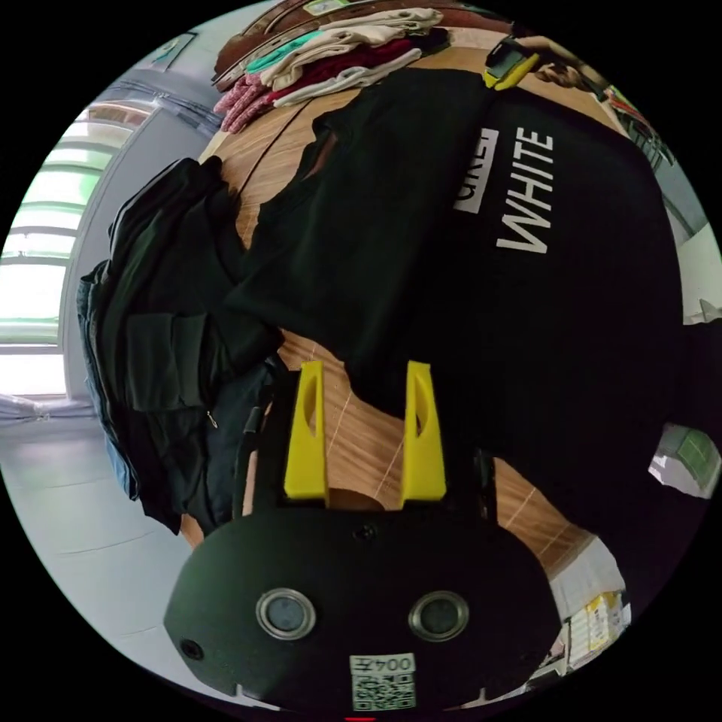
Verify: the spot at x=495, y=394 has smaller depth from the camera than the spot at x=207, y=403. yes
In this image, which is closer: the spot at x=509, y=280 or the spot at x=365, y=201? the spot at x=509, y=280
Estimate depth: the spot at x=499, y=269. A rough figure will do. 0.15 metres
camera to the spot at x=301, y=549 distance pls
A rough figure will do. 0.04 metres
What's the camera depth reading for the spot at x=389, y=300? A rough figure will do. 0.19 metres
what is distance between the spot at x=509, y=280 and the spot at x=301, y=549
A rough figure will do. 0.22 metres
